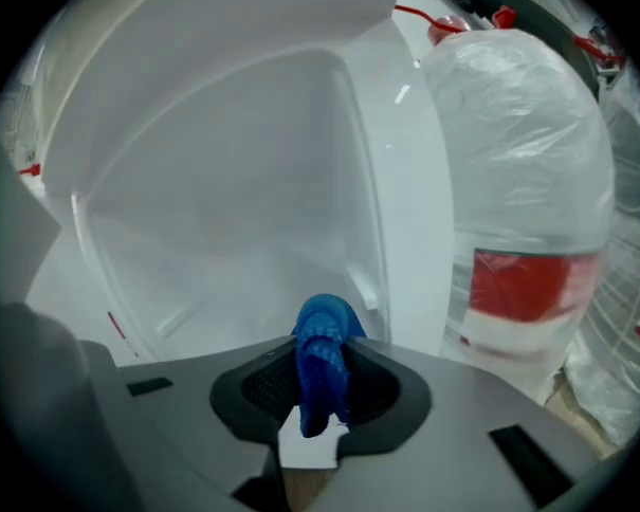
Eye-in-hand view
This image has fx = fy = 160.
the point at (292, 339) vs the point at (258, 376) depth delta: 36 millimeters
farther from viewpoint the point at (461, 259) vs the point at (333, 362): The point at (461, 259)
d(the cloth at (325, 352), the point at (333, 362)): 7 millimeters
